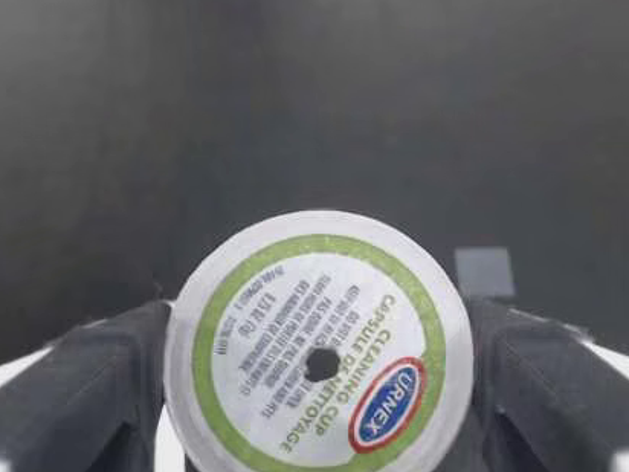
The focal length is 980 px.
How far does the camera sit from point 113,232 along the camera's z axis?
337 mm

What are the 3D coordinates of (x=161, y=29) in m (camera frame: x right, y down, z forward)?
(-0.059, -0.080, 0.380)

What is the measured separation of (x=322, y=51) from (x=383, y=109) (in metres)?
0.04

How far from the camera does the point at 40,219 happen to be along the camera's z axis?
0.34 metres

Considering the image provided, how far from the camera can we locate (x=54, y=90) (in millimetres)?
364

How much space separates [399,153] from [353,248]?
238 mm

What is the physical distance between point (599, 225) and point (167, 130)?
6.29 inches

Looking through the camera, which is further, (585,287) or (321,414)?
(585,287)

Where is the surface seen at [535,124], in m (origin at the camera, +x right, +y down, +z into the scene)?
(0.083, -0.042, 0.368)

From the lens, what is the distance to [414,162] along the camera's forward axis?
35.7 cm

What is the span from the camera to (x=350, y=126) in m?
0.36

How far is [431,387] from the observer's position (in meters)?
0.12

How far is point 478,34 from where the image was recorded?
1.271 feet

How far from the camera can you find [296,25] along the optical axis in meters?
0.39

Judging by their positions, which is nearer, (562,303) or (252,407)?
(252,407)

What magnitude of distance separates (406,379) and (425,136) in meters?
0.25
